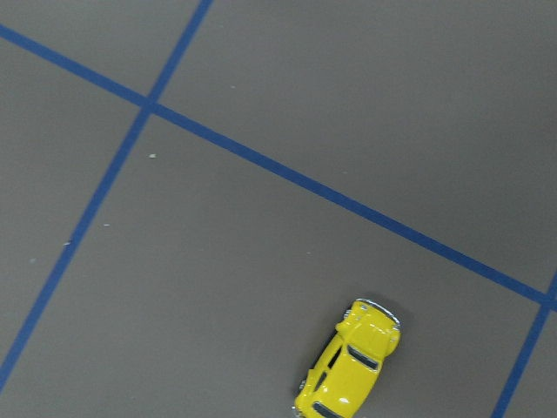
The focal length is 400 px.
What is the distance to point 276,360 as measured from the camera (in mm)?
358

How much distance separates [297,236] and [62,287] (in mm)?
212

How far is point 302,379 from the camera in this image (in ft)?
1.17

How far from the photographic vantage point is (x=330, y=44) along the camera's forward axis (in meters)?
0.37

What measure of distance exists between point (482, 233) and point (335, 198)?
13.8 cm

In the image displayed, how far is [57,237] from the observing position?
35.7 cm

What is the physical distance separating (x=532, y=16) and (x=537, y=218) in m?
0.19

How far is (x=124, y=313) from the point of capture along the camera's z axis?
35.6cm

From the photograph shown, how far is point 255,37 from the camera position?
36.9 cm

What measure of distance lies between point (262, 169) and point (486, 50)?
235mm

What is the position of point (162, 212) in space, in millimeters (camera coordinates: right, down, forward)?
(-104, 1, 361)

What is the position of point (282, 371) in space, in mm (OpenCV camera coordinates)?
(3, 142, 358)

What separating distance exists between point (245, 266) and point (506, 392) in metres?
0.26

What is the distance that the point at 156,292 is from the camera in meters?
0.36

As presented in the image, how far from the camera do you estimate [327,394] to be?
0.33m

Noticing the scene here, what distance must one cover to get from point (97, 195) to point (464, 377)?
0.37 m

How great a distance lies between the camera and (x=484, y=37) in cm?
37.4

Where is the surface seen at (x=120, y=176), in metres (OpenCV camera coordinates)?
(-0.141, -0.031, 0.361)
